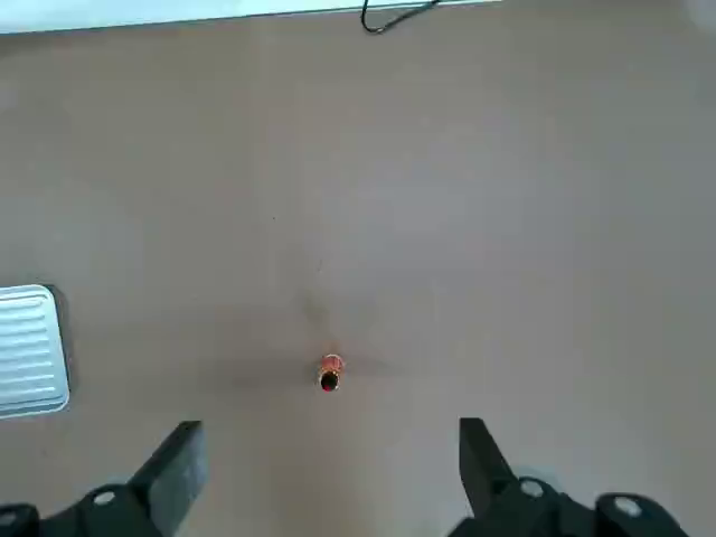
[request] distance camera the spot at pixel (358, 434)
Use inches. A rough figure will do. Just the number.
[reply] 27
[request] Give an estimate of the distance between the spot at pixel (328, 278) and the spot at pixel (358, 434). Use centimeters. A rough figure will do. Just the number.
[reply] 25
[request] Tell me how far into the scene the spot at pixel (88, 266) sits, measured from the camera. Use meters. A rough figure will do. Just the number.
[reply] 0.67
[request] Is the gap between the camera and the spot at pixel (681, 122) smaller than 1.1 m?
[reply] yes
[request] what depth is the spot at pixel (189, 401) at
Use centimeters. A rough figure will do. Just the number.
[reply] 68
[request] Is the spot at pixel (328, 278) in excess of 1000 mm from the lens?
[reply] no
